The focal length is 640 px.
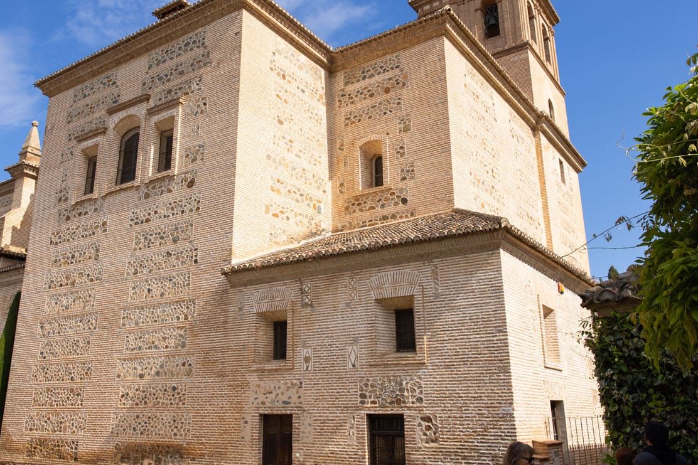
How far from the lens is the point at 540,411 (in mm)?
10472

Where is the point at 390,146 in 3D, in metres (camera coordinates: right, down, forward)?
(0.93, -1.98, 14.86)

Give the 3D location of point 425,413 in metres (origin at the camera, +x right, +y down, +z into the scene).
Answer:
(1.17, 2.78, 10.04)

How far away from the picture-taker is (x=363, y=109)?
15590mm

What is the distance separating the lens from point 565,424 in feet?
39.2

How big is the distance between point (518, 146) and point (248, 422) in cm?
1070

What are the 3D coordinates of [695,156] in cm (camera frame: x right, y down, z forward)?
(274, -61, 527)

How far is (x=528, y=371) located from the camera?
34.0ft

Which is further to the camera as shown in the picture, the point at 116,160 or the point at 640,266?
the point at 116,160

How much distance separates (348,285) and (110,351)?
601 cm

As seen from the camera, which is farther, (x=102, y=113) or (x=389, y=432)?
(x=102, y=113)

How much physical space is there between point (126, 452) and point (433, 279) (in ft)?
23.7

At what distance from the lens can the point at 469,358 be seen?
32.7ft

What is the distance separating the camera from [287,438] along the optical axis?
11.3m

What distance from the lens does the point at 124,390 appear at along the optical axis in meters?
13.2

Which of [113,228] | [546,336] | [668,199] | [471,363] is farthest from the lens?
[113,228]

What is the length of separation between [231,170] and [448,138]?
4.69 metres

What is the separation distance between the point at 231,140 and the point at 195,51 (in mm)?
2888

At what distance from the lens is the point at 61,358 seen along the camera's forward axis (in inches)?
574

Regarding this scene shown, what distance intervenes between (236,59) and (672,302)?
11.0m

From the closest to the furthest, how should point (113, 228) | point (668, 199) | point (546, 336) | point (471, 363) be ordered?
point (668, 199), point (471, 363), point (546, 336), point (113, 228)

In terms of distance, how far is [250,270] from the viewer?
12048mm

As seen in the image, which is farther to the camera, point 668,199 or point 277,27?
point 277,27
